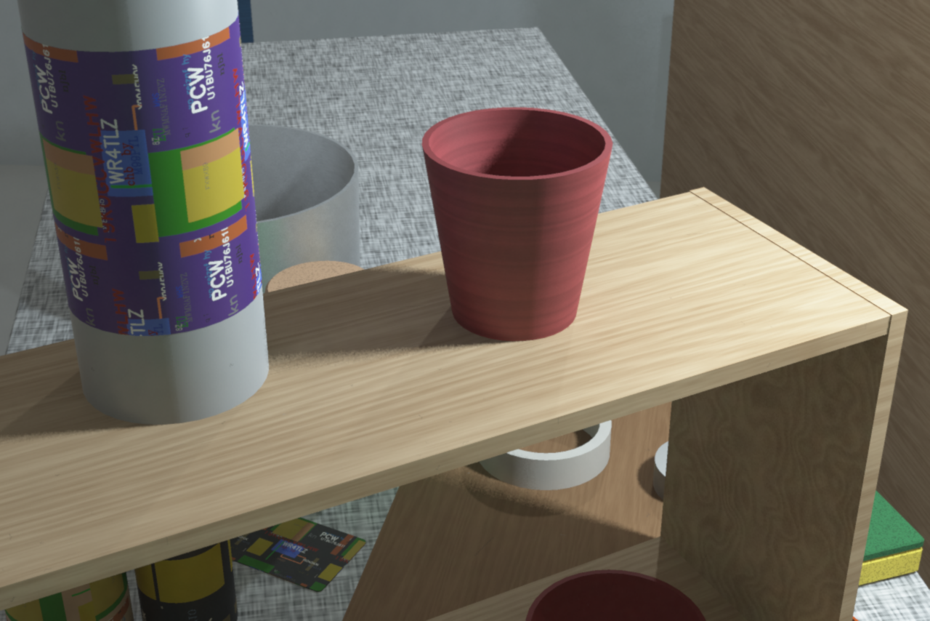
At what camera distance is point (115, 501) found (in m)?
0.48

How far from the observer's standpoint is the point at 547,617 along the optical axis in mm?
736

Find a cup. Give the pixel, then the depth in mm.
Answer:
(516, 222), 542 mm

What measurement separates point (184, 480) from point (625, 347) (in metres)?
0.20

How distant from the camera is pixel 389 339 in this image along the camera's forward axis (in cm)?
58.1

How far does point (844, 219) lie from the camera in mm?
1307

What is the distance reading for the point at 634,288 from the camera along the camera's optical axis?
2.036 ft

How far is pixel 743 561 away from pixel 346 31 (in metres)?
2.64

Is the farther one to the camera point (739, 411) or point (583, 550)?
point (583, 550)

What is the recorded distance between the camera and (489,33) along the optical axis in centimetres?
172.4

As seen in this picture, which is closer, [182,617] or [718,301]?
[718,301]

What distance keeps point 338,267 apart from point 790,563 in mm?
360

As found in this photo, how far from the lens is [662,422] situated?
3.122 feet

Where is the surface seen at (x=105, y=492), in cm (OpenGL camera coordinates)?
(-13.0, -6.6, -48.7)

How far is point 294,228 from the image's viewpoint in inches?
38.94

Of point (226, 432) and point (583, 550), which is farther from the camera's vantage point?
point (583, 550)

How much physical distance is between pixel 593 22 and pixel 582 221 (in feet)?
8.88

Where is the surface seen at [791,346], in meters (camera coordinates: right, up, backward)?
(0.139, -0.015, -0.575)
